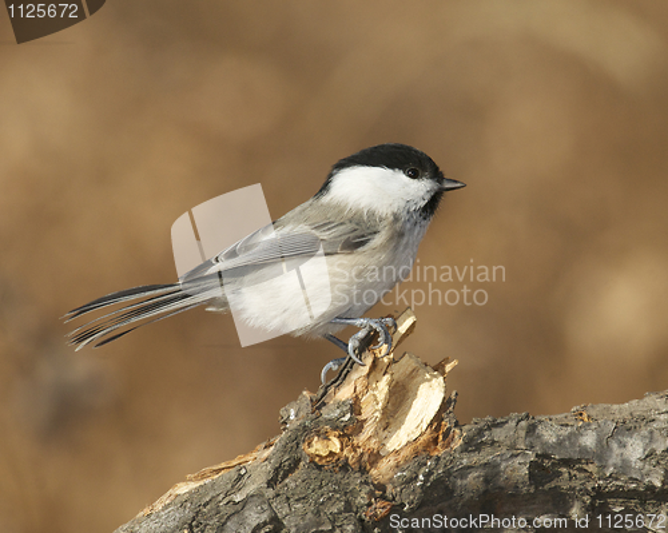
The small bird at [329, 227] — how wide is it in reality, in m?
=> 0.048
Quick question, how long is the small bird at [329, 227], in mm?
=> 120
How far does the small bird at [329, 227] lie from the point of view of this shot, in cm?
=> 19.4
